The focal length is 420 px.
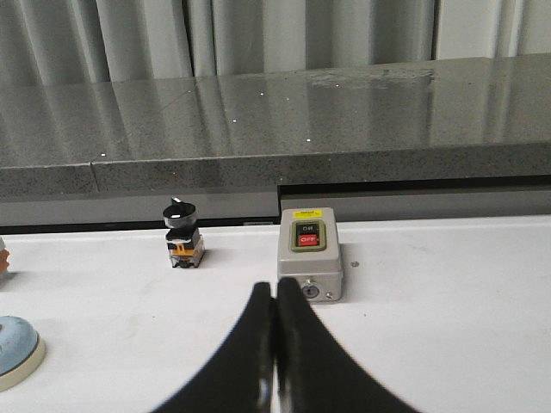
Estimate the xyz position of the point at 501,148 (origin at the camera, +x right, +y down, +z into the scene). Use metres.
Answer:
(0.247, -0.052, 0.462)

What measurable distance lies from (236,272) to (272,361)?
37.7cm

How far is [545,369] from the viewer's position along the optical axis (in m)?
0.308

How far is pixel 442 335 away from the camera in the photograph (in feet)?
1.140

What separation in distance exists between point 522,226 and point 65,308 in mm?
497

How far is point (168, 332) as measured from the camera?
37.6 centimetres

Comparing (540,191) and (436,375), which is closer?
(436,375)

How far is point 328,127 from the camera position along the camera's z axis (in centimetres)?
57.3

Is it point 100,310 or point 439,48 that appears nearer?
point 100,310

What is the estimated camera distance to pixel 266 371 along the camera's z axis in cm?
7.2

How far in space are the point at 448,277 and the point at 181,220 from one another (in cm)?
27.2

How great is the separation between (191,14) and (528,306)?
3.032 feet

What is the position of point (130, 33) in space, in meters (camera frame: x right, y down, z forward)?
(-0.352, -0.404, 1.057)

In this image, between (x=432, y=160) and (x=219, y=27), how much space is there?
71.2 cm

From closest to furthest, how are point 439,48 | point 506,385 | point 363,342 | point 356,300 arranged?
1. point 506,385
2. point 363,342
3. point 356,300
4. point 439,48

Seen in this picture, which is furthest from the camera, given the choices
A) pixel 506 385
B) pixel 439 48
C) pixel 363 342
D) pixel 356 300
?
pixel 439 48

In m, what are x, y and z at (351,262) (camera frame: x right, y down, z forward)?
(0.083, 0.070, 0.447)

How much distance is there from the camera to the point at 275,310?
0.094 metres

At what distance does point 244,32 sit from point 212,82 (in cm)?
16.5

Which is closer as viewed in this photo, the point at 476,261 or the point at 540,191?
the point at 476,261

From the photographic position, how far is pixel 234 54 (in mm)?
1050

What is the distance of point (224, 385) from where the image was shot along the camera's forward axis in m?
0.068

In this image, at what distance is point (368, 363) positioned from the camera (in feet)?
1.073
